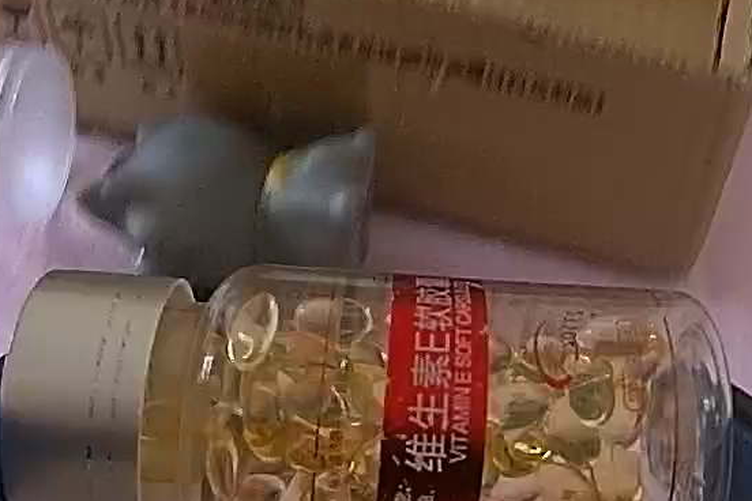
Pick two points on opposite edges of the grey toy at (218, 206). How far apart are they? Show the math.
True size ≈ 7.2 cm
Opposite edges: (82, 194), (367, 221)
Apparent size = √((367 − 82)² + (221 − 194)²) = 286 px
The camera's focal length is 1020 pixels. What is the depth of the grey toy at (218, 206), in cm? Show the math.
Depth = focal length × true size ÷ apparent size = 1020 × 7.2 ÷ 286 = 25.7 cm
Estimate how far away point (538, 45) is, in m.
0.240
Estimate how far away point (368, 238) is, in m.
0.269
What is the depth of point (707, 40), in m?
0.331
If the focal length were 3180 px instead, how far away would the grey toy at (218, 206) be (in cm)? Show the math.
Depth = focal length × true size ÷ apparent size = 3180 × 7.2 ÷ 286 = 80.1 cm
